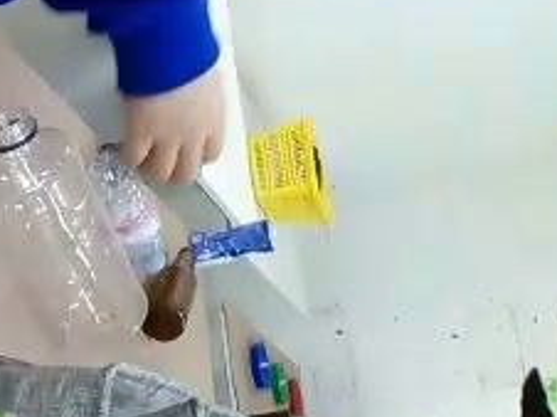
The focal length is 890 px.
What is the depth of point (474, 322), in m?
3.779
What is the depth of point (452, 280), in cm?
386.2
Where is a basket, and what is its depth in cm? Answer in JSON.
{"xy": [282, 159], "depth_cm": 246.4}
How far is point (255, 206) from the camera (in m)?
2.425
